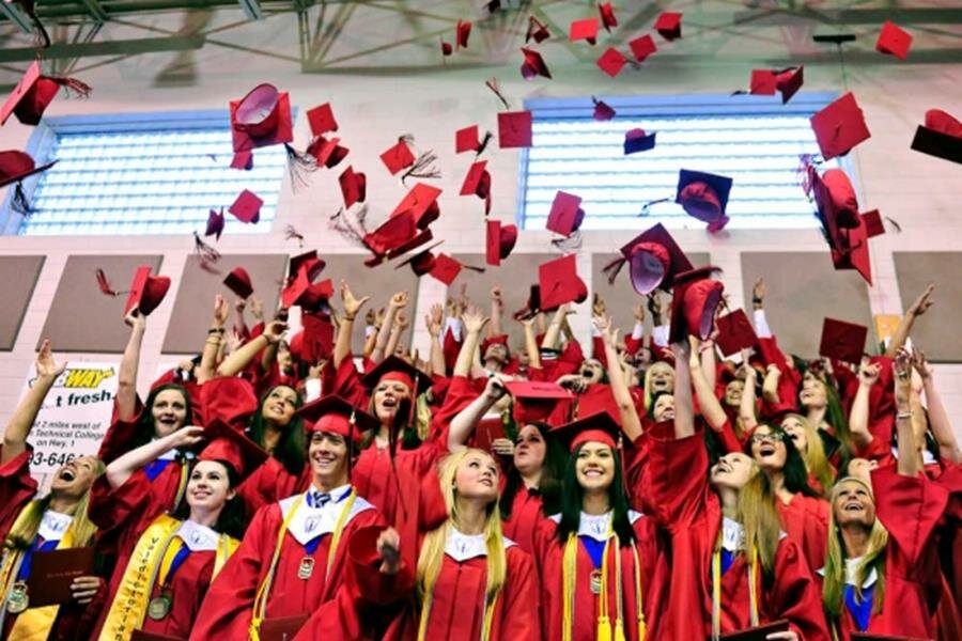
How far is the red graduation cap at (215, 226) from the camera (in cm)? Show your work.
Endpoints: (221, 209), (216, 240)
Actual span ≈ 26.4 cm
Span in pixels = √((221 − 216)² + (240 − 209)²) = 31 px
Focal length ≈ 800 px
Distance from the camera = focal length × actual span ÷ span in pixels = 800 × 26.4 ÷ 31 = 681.3 cm
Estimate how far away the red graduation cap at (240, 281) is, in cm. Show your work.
Endpoints: (229, 272), (252, 293)
Actual span ≈ 23.3 cm
Span in pixels = √((252 − 229)² + (293 − 272)²) = 31 px
Distance from the camera = focal length × actual span ÷ span in pixels = 800 × 23.3 ÷ 31 = 601.3 cm
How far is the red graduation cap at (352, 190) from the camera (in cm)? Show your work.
Endpoints: (350, 165), (350, 207)
Actual span ≈ 34.5 cm
Span in pixels = 207 − 165 = 42 px
Distance from the camera = focal length × actual span ÷ span in pixels = 800 × 34.5 ÷ 42 = 657.1 cm
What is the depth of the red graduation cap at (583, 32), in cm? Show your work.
Endpoints: (568, 31), (598, 31)
Actual span ≈ 27.5 cm
Span in pixels = 598 − 568 = 30 px
Distance from the camera = focal length × actual span ÷ span in pixels = 800 × 27.5 ÷ 30 = 733.3 cm
